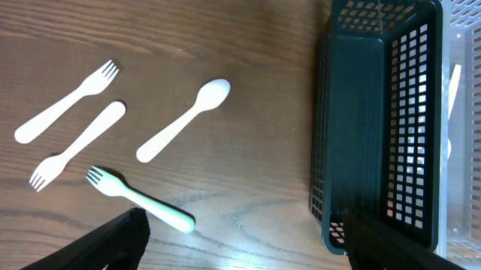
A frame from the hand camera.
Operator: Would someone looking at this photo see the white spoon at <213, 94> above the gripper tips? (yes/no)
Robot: Yes
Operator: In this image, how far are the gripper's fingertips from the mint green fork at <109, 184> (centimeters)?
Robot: 28.4 centimeters
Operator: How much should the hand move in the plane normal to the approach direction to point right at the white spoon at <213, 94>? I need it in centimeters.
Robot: Left: 4.0 centimeters, then down: 2.4 centimeters
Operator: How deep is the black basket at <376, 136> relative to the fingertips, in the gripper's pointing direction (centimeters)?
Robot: 24.3 centimeters
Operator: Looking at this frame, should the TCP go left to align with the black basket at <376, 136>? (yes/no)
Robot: No
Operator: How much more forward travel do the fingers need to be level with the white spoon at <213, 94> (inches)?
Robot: 10.0 inches
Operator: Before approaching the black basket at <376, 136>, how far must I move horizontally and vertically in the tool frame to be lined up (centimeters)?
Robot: Right: 19.4 centimeters, then down: 8.3 centimeters
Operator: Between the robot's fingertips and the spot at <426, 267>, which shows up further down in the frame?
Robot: The spot at <426, 267>
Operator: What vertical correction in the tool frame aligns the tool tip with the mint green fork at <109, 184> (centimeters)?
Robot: Down: 12.6 centimeters
